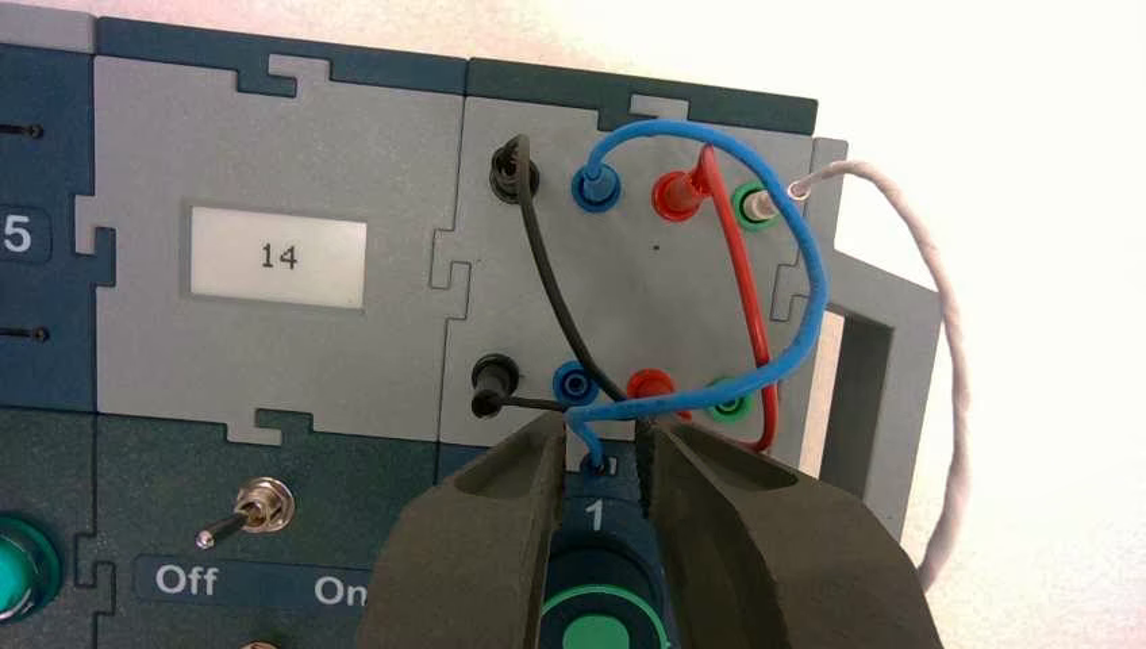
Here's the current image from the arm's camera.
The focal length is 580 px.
Query: Measure the width of the white display at <276, 257> from the image. Use a full sentence.
Result: Measured across, the white display at <276, 257> comes to 25 mm.
Query: What is the distance between the camera and the white display at <276, 257>? Use a full sentence.
Result: Measured from the camera, the white display at <276, 257> is 163 mm away.
